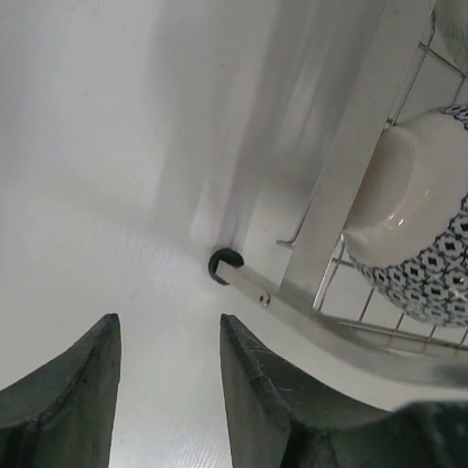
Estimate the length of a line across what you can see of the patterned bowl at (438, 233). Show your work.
True size: about 10.1 cm
Edges: (438, 110), (438, 324)
Size in the image = 324 - 110 = 214 px
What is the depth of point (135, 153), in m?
0.245
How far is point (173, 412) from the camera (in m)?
0.314
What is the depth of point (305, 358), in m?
0.346
